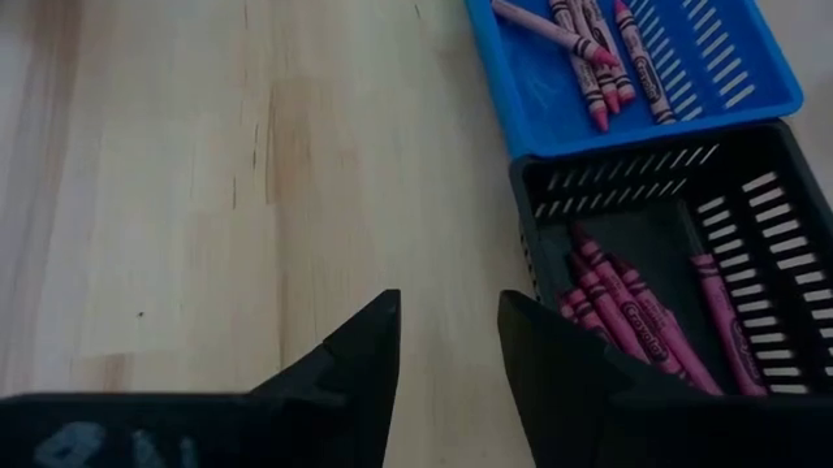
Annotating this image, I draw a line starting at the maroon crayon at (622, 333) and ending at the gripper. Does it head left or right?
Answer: Left
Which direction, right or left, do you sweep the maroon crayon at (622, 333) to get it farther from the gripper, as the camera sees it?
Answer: Right
